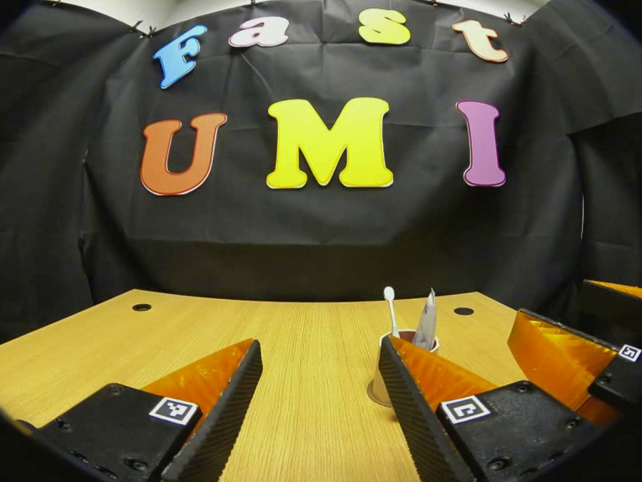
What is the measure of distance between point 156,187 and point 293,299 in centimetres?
54.5

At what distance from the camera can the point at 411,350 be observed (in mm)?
111

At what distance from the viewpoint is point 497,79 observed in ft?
1.981

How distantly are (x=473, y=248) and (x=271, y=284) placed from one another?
0.556m

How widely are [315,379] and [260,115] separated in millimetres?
717

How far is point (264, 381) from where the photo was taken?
313 mm

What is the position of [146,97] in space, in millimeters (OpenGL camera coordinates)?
(-623, 571, -661)

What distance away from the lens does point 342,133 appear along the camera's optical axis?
652 mm

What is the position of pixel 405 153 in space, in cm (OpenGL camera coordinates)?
(22.3, 26.2, -64.6)

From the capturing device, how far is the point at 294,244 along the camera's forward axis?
664 millimetres

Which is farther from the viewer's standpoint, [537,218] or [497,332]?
[537,218]

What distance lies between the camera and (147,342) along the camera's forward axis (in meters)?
0.373

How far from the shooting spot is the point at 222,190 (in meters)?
0.667

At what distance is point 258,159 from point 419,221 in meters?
0.460

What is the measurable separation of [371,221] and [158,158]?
26.14 inches

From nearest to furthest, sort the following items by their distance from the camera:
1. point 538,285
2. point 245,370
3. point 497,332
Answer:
point 245,370 → point 497,332 → point 538,285

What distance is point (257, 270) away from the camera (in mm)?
671

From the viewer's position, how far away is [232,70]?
2.143ft

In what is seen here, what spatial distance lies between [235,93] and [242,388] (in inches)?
32.78

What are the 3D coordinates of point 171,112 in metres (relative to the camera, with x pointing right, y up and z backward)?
(-0.482, 0.464, -0.664)

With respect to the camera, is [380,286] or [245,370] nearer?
[245,370]

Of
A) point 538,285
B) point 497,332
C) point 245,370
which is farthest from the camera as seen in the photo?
point 538,285
